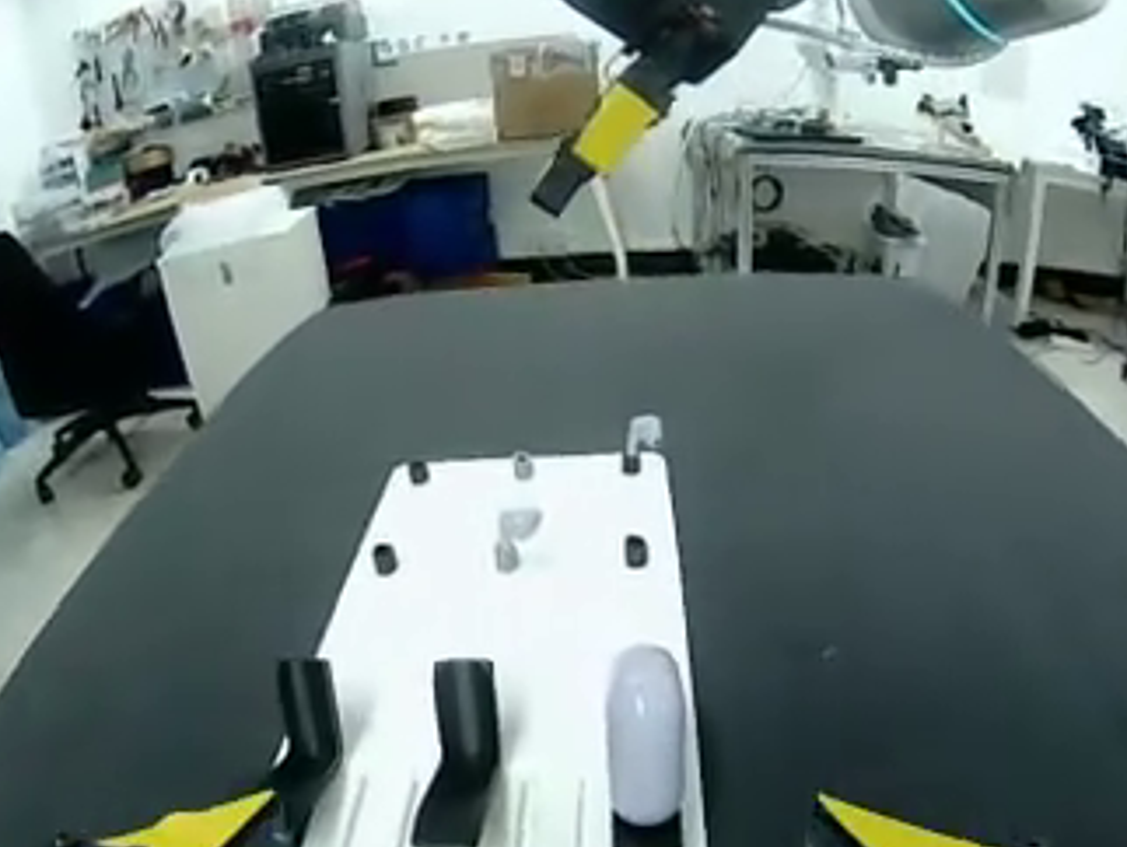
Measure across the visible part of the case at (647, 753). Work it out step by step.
Actual size ~ 5.7 cm
Edges: (647, 645), (647, 834)
Size in the image = 834 - 645 = 189 px
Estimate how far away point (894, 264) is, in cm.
260.5
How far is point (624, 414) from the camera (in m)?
0.481
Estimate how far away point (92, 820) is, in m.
0.249
